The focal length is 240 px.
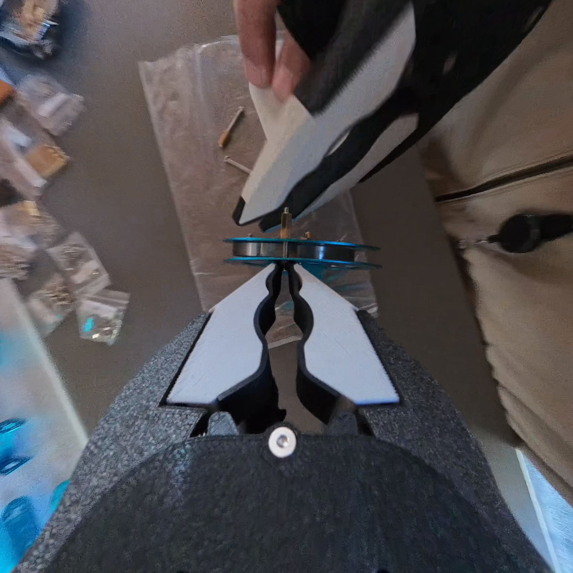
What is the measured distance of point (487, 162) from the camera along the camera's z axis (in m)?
0.203

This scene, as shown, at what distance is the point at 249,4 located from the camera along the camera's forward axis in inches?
3.78

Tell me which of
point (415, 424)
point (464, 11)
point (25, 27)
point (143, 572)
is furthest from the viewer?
point (25, 27)

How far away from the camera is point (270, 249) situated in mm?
139

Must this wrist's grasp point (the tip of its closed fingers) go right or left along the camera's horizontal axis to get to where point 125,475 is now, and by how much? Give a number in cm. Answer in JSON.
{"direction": "left", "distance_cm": 3.1}

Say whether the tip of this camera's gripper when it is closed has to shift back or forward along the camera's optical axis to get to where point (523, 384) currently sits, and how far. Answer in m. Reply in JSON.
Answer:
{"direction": "forward", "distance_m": 0.077}

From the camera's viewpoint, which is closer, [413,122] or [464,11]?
[464,11]

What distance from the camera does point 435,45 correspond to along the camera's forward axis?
0.089 metres

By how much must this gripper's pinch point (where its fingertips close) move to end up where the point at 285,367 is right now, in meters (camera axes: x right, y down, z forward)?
(-0.001, 0.101, 0.105)

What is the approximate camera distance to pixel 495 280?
0.228 m

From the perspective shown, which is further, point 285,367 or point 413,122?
point 285,367

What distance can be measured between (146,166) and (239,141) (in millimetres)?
99

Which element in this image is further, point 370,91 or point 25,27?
point 25,27

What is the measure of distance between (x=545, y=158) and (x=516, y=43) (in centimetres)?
10.3

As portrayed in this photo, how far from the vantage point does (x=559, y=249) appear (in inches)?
6.94

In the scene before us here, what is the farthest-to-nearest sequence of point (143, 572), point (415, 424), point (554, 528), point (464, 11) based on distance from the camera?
point (554, 528), point (464, 11), point (415, 424), point (143, 572)

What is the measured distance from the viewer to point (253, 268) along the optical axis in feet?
0.823

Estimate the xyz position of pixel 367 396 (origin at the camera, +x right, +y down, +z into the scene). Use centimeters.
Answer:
(2.2, 3.0, 6.5)

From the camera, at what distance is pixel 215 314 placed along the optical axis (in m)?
0.093

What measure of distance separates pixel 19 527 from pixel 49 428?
0.325ft

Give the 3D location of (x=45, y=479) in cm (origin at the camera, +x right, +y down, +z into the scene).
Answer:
(-26.2, 20.9, 26.1)

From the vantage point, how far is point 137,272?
25.2 centimetres

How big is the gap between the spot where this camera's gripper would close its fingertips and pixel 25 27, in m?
0.335

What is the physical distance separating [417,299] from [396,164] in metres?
0.140

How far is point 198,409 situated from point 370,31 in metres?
0.120

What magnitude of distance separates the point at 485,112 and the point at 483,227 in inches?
3.67

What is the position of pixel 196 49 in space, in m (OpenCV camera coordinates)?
(-0.090, -0.236, 0.239)
